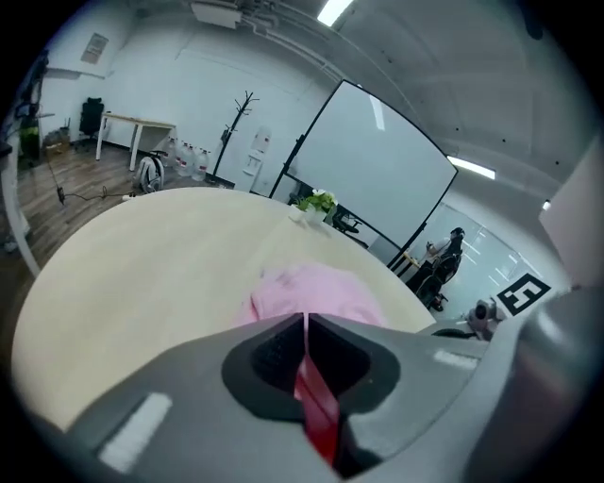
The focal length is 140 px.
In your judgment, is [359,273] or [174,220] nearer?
[174,220]

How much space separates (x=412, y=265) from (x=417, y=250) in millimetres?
653

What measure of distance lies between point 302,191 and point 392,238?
1.017 m

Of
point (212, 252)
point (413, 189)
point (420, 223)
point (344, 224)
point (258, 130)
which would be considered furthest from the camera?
point (344, 224)

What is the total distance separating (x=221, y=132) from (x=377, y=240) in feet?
15.337

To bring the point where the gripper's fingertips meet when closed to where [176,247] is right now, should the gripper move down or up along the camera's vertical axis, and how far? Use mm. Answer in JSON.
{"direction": "up", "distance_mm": 49}

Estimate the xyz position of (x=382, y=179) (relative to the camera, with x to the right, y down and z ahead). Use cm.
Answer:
(58.6, -48.3, 93.1)

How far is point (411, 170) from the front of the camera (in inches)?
33.62

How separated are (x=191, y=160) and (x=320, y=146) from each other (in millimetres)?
2332

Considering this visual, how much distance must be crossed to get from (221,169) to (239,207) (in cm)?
263.5

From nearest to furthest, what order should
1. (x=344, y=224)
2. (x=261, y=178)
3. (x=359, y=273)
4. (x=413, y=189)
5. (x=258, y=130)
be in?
(x=359, y=273) → (x=413, y=189) → (x=258, y=130) → (x=261, y=178) → (x=344, y=224)

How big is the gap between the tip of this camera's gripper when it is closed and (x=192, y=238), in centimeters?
20.6

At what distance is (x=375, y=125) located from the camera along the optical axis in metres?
0.780

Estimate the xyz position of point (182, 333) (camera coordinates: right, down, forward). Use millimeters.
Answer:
(-108, 80, 92)

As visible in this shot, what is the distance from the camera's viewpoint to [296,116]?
2.065m

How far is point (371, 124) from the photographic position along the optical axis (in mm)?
783

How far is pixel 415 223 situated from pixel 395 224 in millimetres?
186

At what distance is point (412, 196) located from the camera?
3.056 feet

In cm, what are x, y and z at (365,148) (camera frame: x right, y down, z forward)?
(44.2, -68.9, 86.3)

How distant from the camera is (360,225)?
395.0cm

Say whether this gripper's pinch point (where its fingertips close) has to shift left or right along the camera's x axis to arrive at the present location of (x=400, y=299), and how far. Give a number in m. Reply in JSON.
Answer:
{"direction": "right", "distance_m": 0.332}

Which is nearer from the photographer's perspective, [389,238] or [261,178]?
[389,238]

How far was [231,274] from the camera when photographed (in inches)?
7.06

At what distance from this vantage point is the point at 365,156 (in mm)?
885

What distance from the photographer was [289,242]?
34.4 centimetres

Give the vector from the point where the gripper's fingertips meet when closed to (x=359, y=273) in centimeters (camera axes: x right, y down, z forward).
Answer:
(16.4, 3.6, 31.4)

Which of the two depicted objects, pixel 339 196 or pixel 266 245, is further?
pixel 339 196
